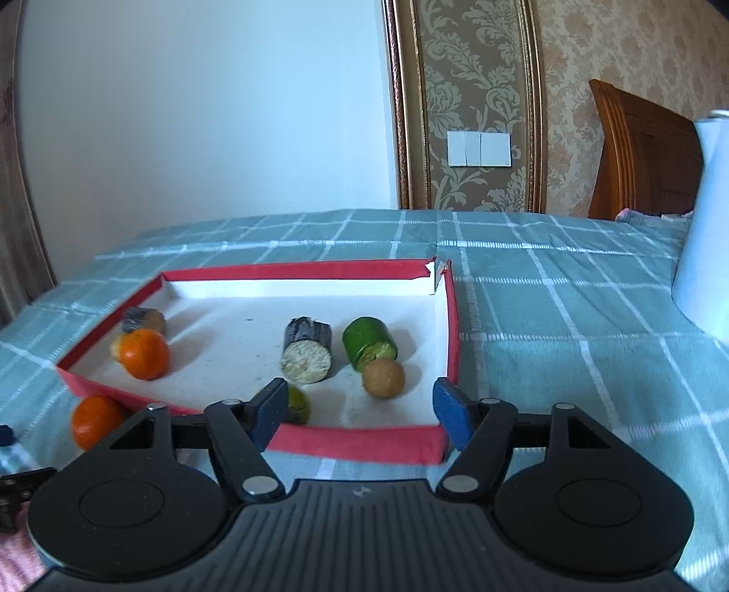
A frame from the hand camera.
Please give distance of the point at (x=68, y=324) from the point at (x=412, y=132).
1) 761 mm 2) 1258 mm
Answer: 1
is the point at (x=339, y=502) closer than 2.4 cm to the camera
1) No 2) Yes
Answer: 1
